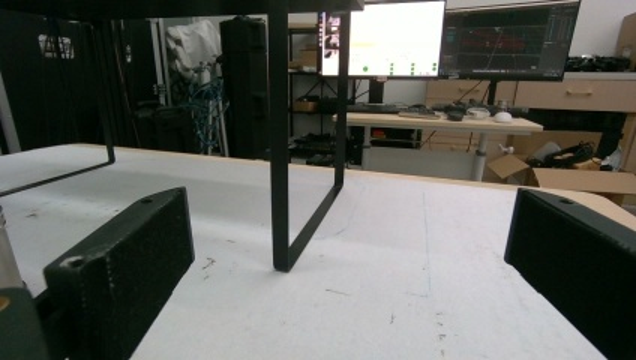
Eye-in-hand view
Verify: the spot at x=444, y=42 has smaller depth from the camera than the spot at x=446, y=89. yes
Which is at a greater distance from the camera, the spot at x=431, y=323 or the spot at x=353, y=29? the spot at x=353, y=29
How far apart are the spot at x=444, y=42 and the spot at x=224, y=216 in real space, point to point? around 5.1 feet
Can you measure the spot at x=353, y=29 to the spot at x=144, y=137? around 4.3 feet
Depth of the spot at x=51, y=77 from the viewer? around 5.6 feet
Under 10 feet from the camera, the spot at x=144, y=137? yes
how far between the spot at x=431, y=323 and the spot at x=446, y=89 around 7.8 feet
